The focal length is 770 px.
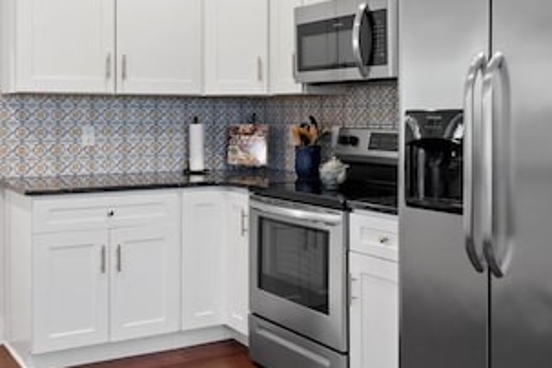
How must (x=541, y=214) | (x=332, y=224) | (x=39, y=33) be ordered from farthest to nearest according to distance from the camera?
(x=39, y=33), (x=332, y=224), (x=541, y=214)

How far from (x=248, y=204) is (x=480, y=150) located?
1.83 m

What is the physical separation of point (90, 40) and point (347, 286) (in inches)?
74.8

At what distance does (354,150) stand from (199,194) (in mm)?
845

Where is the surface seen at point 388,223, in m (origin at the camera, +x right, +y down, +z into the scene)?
(0.43, 0.15, 2.99)

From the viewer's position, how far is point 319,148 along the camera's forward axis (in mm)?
4118

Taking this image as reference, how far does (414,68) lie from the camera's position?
2.51m

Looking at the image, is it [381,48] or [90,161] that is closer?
[381,48]

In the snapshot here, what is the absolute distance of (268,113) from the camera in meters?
4.86

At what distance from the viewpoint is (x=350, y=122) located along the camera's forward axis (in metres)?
4.13

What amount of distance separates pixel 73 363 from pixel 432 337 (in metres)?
2.06

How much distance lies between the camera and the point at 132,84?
163 inches

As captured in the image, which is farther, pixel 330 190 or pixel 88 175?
pixel 88 175

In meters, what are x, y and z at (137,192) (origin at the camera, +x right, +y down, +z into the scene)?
(-0.70, 0.04, 3.89)

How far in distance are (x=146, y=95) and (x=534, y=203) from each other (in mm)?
2713

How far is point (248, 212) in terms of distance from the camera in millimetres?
3900

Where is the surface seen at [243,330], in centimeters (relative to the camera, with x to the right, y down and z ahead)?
(-17, 75, 403)

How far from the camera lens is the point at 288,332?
3613mm

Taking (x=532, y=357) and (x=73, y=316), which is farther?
(x=73, y=316)

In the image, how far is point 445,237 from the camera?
96.1 inches

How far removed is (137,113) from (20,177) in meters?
0.77

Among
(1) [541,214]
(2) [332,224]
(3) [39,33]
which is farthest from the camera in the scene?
(3) [39,33]

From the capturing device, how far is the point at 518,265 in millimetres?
2206
